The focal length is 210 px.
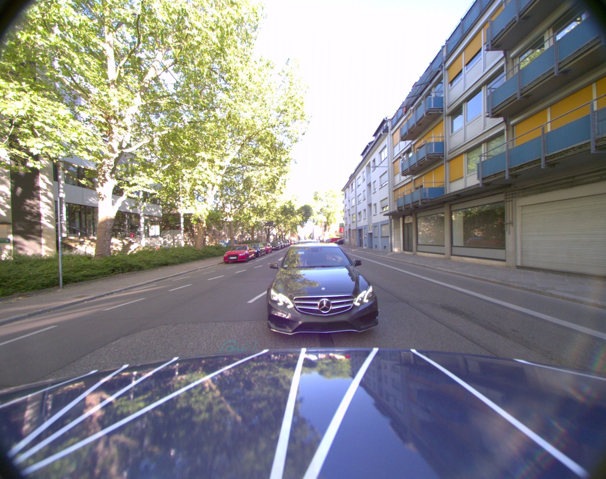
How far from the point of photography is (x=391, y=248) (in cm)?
2167

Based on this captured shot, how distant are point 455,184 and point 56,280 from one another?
18.7 metres

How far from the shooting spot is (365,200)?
3099 cm

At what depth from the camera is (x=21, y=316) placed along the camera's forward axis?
5310 mm

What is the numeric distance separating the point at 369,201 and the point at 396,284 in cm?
2316

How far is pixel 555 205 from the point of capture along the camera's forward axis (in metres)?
7.44

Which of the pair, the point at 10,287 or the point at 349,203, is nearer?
the point at 10,287

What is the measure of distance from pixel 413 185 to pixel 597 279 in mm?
12092

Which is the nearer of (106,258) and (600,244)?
(600,244)

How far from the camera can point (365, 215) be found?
31933 mm

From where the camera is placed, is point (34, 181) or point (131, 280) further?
point (34, 181)

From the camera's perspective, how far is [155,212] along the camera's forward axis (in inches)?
1197

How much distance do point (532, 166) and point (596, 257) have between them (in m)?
3.30

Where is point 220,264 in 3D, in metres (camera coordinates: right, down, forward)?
(-6.46, 1.72, 16.36)

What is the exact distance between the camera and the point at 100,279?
9.00 m

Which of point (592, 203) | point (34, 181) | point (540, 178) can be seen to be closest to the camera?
point (592, 203)

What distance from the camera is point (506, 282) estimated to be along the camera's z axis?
728 centimetres

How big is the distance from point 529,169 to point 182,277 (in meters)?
15.1

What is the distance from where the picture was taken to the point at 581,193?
6.74 metres

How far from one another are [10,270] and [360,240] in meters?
34.9

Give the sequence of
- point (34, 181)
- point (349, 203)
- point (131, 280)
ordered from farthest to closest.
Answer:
point (349, 203)
point (34, 181)
point (131, 280)

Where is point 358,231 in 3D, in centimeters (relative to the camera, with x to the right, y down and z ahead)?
(921, -174, 3601)

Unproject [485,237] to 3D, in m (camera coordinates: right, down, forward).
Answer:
(14.28, -0.32, 16.74)
